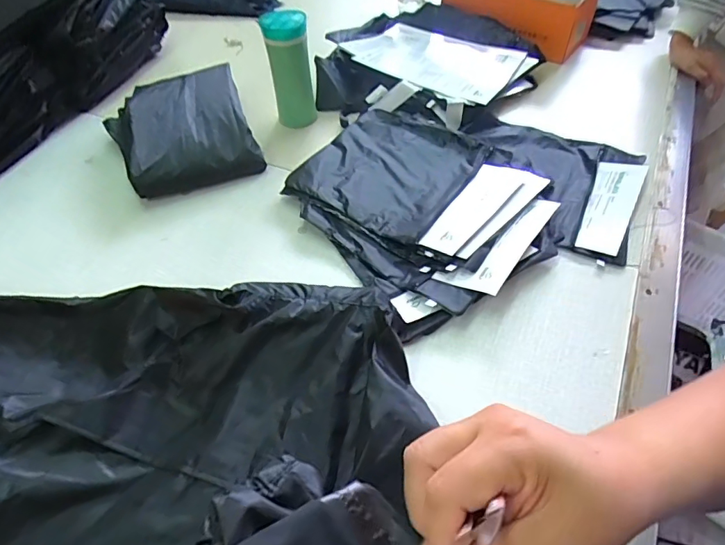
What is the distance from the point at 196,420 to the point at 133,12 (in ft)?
2.956

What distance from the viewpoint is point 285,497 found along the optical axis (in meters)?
0.228

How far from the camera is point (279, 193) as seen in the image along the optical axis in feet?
2.527

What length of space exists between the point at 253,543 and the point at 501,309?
1.533ft

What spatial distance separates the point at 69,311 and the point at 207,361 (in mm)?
200

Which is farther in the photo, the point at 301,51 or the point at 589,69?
the point at 589,69

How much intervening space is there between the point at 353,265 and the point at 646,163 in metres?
0.522

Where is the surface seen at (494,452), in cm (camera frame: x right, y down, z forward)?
(5.6, 7.7, 20.6)

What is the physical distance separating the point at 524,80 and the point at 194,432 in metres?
0.867

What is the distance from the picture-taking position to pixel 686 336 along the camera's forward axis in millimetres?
1363

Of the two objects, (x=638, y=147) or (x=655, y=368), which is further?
(x=638, y=147)

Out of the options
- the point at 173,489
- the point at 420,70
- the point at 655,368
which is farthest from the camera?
the point at 420,70

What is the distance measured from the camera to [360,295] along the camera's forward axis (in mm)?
581

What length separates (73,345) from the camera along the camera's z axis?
22.67 inches

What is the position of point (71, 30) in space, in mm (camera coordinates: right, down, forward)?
(-545, -452, 904)

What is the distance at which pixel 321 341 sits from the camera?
1.837 feet

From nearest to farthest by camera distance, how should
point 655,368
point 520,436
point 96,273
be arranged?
point 520,436
point 655,368
point 96,273

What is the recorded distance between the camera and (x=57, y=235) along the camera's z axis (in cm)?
75.5

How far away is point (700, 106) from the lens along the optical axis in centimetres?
108.8

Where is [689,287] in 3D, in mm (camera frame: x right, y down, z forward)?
(958, 44, 1415)

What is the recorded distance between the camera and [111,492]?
48.0 cm

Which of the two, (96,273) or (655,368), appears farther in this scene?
(96,273)

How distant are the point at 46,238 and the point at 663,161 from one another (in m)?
1.009
